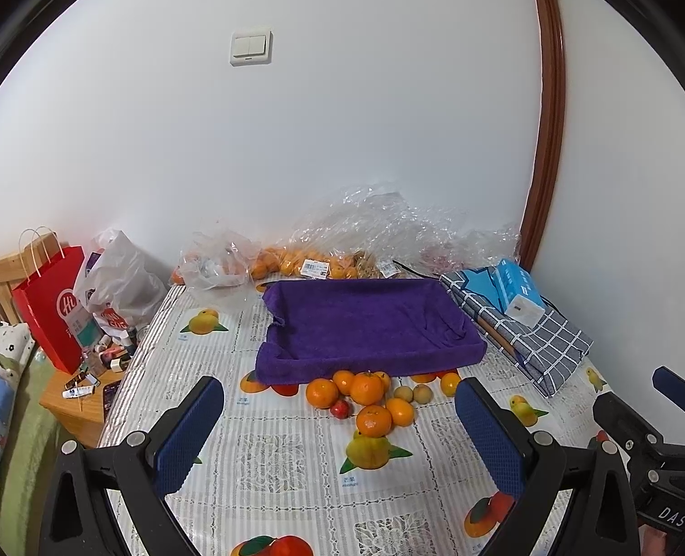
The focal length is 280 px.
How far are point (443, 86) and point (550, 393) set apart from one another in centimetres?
68.4

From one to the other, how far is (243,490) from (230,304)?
1.141ft

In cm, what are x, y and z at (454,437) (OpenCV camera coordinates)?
(14.4, 20.0, 29.2)

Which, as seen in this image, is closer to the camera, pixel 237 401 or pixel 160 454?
pixel 160 454

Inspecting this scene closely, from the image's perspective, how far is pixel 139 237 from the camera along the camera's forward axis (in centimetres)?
59.3

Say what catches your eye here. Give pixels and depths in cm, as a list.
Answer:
- tabletop (299, 465): 25.3 cm
- purple tray (367, 320): 48.5 cm
- oranges (367, 388): 30.7 cm

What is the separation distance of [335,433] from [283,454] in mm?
68

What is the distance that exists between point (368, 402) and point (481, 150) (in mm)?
667

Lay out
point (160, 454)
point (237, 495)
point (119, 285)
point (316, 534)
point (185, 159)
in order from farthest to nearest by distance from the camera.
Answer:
point (185, 159) > point (119, 285) > point (237, 495) > point (316, 534) > point (160, 454)

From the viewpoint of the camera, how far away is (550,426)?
28.5cm

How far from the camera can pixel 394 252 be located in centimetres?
63.5

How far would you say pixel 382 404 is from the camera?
1.098 feet

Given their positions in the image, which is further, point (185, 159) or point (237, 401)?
point (185, 159)

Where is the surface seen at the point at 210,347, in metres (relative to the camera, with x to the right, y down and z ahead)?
(-0.211, 0.108, 0.399)

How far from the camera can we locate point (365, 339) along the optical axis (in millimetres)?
442

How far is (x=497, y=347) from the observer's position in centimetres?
43.7

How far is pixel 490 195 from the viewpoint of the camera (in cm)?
67.8

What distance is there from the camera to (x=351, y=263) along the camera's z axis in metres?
0.614
